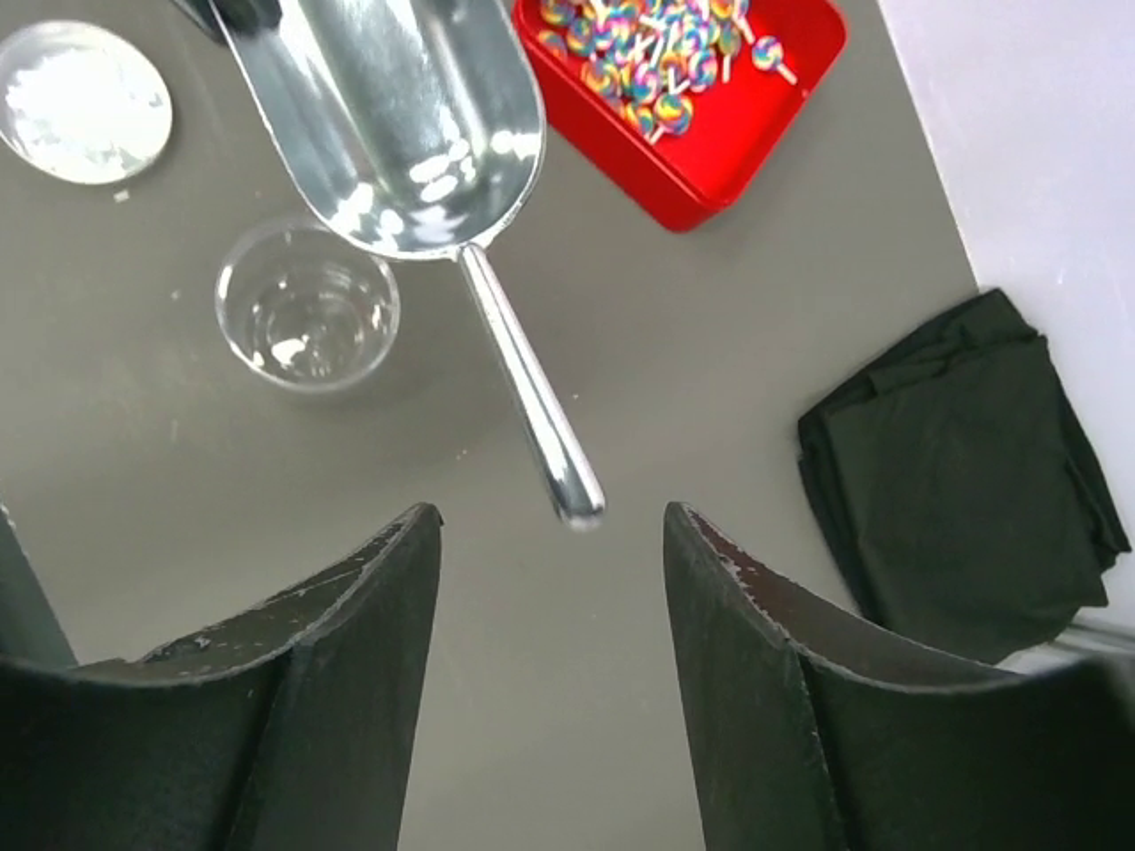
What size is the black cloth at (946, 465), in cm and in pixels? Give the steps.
True span ≈ 25.0 cm
Opposite edges: (894, 346), (1025, 645)
Apparent span = √((1025 - 894)² + (645 - 346)²) = 326 px
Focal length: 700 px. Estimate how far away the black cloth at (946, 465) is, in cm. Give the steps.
Depth = focal length · true span / apparent span = 700 · 25.0 / 326 = 53.7 cm
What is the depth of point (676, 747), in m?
0.486
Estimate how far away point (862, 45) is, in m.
0.561
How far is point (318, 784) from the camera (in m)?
0.081
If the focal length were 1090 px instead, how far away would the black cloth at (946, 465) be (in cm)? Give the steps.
Depth = focal length · true span / apparent span = 1090 · 25.0 / 326 = 83.6 cm
